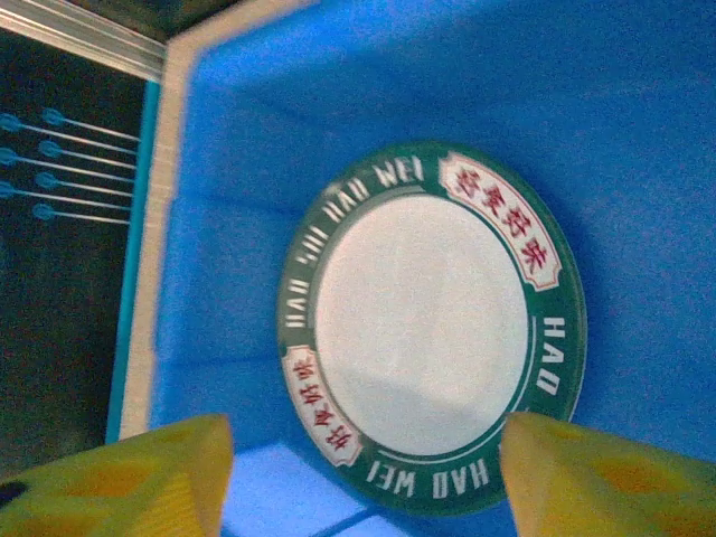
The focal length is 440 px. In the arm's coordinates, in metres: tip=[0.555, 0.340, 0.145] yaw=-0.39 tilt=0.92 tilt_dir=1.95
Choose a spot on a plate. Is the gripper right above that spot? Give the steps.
Plate: at (433, 316)
Where the gripper would land: (548, 390)
Offset right in the image ≈ -0.057 m
Offset up in the image ≈ 0.032 m
Image right, in the arm's axes = (cos(yaw), sin(yaw)) = (cos(-0.39), sin(-0.39)) = (0.925, -0.380)
Image up, in the arm's axes = (-sin(yaw), cos(yaw)) = (0.380, 0.925)
Move = offset right · image right + offset up · image up = -0.057 · (0.925, -0.380) + 0.032 · (0.380, 0.925) = (-0.041, 0.051) m
Goal = tip + move = (0.555, 0.340) + (-0.041, 0.051) = (0.514, 0.391) m
Length of the move = √((-0.041)² + 0.051²) = 0.065 m
Lined up (within 0.02 m)? 0.065 ≥ 0.02, so no
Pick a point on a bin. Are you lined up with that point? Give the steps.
Bin: at (590, 95)
Where the gripper would land: (548, 390)
Offset right in the image ≈ 0.022 m
Offset up in the image ≈ 0.117 m
Image right, in the arm's axes = (cos(yaw), sin(yaw)) = (cos(-0.39), sin(-0.39)) = (0.925, -0.380)
Image up, in the arm's axes = (-sin(yaw), cos(yaw)) = (0.380, 0.925)
Move = offset right · image right + offset up · image up = 0.022 · (0.925, -0.380) + 0.117 · (0.380, 0.925) = (0.065, 0.100) m
Goal = tip + move = (0.555, 0.340) + (0.065, 0.100) = (0.620, 0.440) m
Length of the move = √(0.065² + 0.100²) = 0.119 m
Lined up (within 0.02 m)? 0.119 ≥ 0.02, so no
